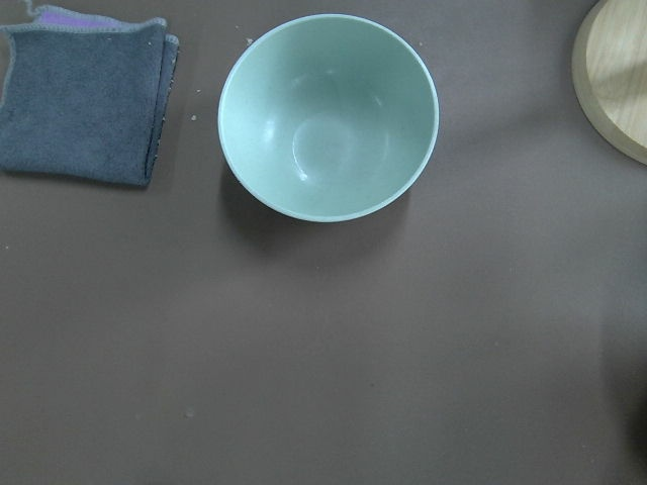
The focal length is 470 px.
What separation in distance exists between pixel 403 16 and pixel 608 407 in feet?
1.02

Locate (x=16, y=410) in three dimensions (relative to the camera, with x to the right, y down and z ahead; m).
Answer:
(-0.213, 0.117, 0.321)

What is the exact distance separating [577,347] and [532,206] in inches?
3.89

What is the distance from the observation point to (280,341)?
320 millimetres

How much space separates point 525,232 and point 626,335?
93 mm

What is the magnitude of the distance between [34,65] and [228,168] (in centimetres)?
16.9

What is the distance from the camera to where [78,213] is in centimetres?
34.2

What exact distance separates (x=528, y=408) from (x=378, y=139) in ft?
0.67

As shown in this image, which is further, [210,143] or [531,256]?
[210,143]

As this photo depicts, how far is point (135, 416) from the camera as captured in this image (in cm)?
31.7

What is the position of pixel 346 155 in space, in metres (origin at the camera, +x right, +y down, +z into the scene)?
(0.015, -0.061, 0.331)

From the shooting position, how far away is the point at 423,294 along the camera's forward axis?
12.62 inches

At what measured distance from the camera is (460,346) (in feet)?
1.03

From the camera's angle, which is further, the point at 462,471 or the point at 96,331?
the point at 96,331

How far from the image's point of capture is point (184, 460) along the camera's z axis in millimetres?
311

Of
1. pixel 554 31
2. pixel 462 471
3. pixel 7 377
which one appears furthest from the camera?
pixel 554 31

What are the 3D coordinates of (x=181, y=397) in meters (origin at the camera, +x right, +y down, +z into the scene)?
(-0.097, 0.106, 0.317)

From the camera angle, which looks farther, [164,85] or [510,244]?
[164,85]

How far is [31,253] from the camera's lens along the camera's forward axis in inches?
13.35

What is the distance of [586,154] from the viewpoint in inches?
13.00

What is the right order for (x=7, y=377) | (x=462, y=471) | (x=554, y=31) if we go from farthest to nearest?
(x=554, y=31), (x=7, y=377), (x=462, y=471)

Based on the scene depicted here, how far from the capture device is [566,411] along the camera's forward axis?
304 mm

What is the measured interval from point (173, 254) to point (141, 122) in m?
0.10
